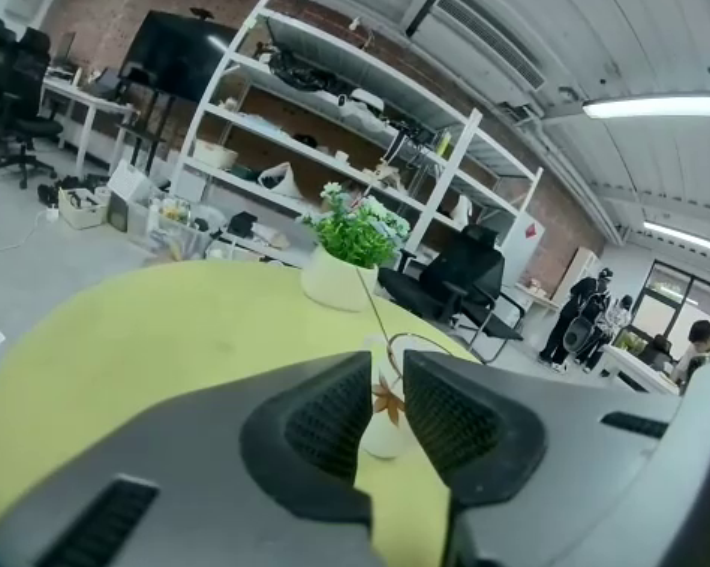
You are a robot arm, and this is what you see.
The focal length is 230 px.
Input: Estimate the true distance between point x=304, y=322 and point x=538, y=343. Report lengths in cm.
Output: Around 452.9 centimetres, point to point.
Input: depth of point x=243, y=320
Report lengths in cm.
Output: The camera is 28.0 centimetres from point x=243, y=320.
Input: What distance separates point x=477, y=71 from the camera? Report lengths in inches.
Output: Maybe 61.7 inches.
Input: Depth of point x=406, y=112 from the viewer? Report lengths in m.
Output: About 1.995 metres.
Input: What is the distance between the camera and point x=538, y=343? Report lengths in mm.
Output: Maybe 3281 millimetres.
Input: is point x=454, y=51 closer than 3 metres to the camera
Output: Yes
